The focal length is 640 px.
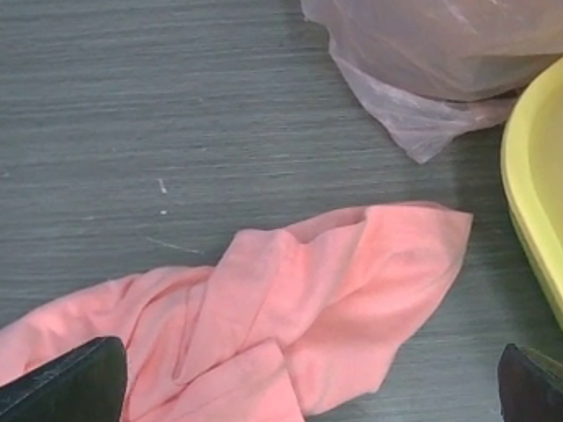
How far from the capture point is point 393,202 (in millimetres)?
411

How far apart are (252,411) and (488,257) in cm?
17.6

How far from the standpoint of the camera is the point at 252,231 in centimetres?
38.8

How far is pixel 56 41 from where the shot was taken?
45.4cm

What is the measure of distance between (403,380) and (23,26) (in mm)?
344

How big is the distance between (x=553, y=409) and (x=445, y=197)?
0.310 m

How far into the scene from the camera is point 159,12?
1.502 feet

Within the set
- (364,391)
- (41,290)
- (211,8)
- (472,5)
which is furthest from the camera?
(211,8)

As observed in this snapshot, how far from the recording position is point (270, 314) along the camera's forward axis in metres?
0.352

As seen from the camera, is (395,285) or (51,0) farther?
(51,0)

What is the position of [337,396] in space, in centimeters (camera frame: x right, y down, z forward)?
(3.3, 10.8, 36.4)

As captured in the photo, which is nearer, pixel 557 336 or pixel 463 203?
pixel 557 336

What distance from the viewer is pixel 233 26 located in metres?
0.452

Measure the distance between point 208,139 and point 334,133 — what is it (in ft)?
0.269

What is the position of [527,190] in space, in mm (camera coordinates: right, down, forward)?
(126, -10, 323)

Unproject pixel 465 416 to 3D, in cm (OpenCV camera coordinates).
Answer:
(11.1, 12.3, 37.0)

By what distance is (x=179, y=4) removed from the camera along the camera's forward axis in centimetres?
45.9

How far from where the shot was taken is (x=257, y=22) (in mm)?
453

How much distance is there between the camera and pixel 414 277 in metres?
0.386

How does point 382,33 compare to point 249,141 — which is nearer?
point 382,33

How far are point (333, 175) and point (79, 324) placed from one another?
180 millimetres

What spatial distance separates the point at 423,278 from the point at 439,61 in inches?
5.02

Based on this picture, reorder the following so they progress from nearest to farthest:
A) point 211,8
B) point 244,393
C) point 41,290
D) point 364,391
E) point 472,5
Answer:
point 472,5, point 244,393, point 364,391, point 41,290, point 211,8
